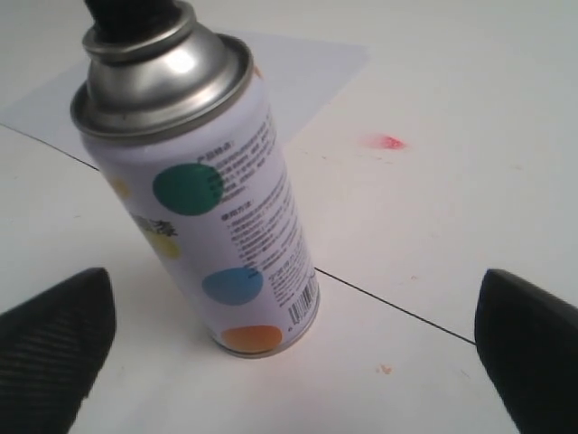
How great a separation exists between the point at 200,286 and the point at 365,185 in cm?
14.4

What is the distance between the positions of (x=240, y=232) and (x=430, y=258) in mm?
125

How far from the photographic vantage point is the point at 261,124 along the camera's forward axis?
139mm

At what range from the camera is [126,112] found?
0.124m

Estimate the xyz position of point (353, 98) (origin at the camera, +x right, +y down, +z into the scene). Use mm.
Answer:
(51, -79, 347)

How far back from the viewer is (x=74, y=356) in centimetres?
8.8

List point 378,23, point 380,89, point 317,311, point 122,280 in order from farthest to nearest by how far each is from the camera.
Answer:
1. point 378,23
2. point 380,89
3. point 122,280
4. point 317,311

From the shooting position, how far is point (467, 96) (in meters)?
0.323

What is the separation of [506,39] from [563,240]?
20.8cm

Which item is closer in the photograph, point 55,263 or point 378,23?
point 55,263

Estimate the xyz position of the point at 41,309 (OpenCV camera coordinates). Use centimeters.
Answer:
(-4.5, 2.0, 8.1)

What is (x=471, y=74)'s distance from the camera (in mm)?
341

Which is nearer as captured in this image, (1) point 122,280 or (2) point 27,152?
(1) point 122,280

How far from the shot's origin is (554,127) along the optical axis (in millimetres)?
285

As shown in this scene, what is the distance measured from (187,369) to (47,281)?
4.64 inches

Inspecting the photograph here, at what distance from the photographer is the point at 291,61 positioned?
0.404 m

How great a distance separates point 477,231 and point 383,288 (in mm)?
62

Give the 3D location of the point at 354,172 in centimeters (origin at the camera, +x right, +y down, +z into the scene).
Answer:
(4.3, -1.8, 29.0)

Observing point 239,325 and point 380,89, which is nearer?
point 239,325

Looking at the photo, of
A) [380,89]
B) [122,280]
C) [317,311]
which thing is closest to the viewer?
[317,311]

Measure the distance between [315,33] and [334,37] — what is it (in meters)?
0.023

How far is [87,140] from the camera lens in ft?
0.427

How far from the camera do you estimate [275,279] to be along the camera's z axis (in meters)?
0.176
